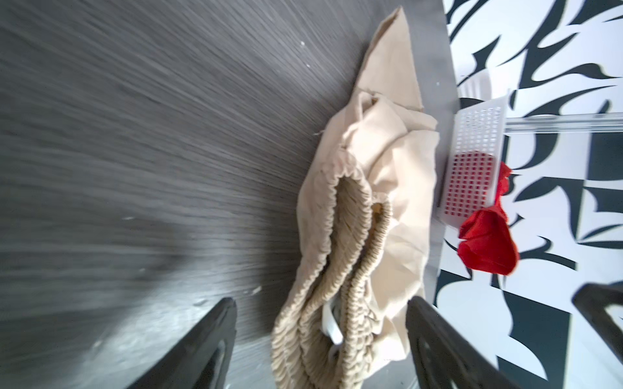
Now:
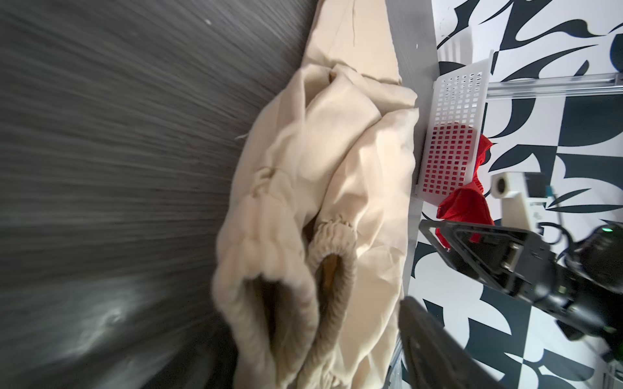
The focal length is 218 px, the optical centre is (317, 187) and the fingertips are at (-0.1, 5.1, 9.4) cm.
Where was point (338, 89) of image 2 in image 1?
[378, 109]
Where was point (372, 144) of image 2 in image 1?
[402, 147]
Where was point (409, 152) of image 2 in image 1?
[431, 166]
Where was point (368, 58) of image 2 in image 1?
[398, 91]
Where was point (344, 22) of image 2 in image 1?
[382, 66]
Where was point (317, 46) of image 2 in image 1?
[364, 81]
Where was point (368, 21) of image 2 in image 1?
[398, 66]
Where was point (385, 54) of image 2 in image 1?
[411, 88]
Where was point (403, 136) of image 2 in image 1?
[425, 150]
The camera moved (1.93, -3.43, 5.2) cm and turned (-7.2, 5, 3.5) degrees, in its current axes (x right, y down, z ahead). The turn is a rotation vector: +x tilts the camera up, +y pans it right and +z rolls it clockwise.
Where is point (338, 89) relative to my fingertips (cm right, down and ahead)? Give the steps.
Match in image 1: (378, 109)
Lens distortion: small
With the camera's turn undone = (378, 109) rotated by (7.2, -5, -3.5) degrees = (355, 75)
Parallax in x = 355 - 338 = 17 px
Pixels from centre = 355 - 317 = 38 px
Depth = (focal length * move right - pixels from centre * move ahead) / parallax = (218 * 1.93 - 38 * 5.2) / 17 = (420.74 - 197.6) / 17 = 223.14 / 17 = 13.1 cm
Right of the camera ≈ 1.2 cm
Down from the camera ≈ -5.5 cm
Offset = (right, down, depth) - fingertips = (1.2, -5.5, 13.1) - (-0.1, 5.1, 9.4) = (1.3, -10.6, 3.7) cm
Would closing now pinch that exact spot? no
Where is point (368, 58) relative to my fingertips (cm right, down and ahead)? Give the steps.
Match in image 1: (398, 91)
Lens distortion: small
With the camera's turn undone = (398, 91) rotated by (7.2, -5, -3.5) degrees = (375, 55)
Parallax in x = 375 - 368 = 7 px, too small to triangulate
Depth ≈ 18.0 cm
Right of the camera ≈ 4.2 cm
Down from the camera ≈ -9.9 cm
Offset = (right, down, depth) - fingertips = (4.2, -9.9, 18.0) - (-0.1, 5.1, 9.4) = (4.3, -15.0, 8.6) cm
Would closing now pinch that exact spot? no
